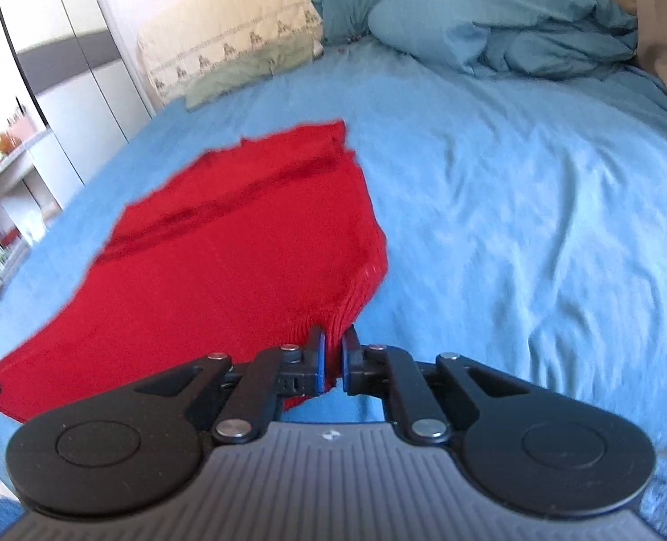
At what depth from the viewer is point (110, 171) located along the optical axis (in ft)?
2.739

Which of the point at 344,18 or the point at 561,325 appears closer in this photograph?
the point at 561,325

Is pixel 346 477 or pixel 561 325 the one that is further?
pixel 561 325

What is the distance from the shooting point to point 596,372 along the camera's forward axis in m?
0.144

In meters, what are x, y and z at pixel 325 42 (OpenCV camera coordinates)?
(-0.038, -1.070, 1.289)

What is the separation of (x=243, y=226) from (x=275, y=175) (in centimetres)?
10.7

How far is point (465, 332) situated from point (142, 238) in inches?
13.88

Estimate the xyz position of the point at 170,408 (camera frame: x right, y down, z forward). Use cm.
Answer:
(-3.5, 3.0, 6.1)

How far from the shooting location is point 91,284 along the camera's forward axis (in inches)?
12.03

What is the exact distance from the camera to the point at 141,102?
1.613 metres

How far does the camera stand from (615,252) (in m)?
0.186

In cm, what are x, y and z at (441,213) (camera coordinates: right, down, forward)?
(9.3, -4.9, 27.3)

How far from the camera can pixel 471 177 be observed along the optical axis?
0.299 meters

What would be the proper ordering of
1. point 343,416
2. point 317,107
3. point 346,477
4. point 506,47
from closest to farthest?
point 346,477 → point 343,416 → point 506,47 → point 317,107

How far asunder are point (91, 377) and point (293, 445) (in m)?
0.250

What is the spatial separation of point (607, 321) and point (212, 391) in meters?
0.224

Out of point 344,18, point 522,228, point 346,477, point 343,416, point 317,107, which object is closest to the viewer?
point 346,477

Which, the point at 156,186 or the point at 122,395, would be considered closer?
the point at 122,395

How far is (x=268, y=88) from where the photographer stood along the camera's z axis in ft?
3.152

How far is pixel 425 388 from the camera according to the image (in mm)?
74

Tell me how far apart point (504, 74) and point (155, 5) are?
187.3 centimetres

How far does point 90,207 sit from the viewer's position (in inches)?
25.17

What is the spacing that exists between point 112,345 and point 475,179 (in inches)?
14.38
